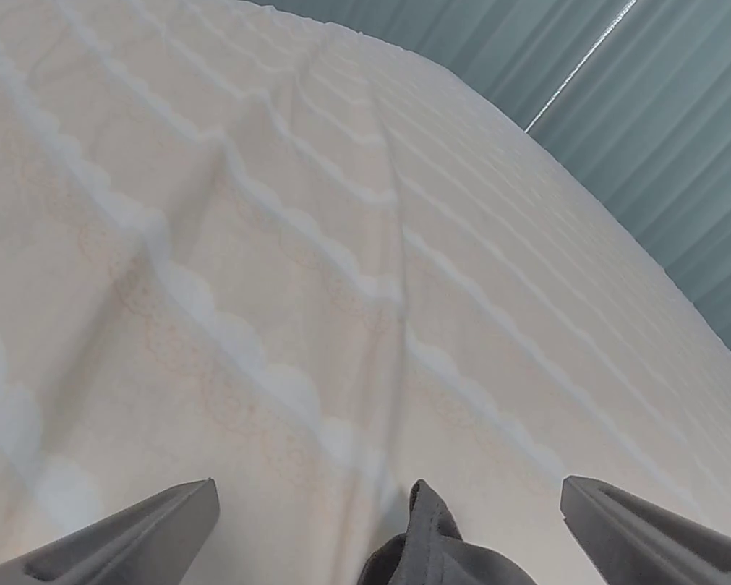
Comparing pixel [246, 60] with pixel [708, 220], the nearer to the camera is pixel [246, 60].
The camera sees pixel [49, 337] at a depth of 9.9cm.
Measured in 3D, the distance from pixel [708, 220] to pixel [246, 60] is 165.4cm.
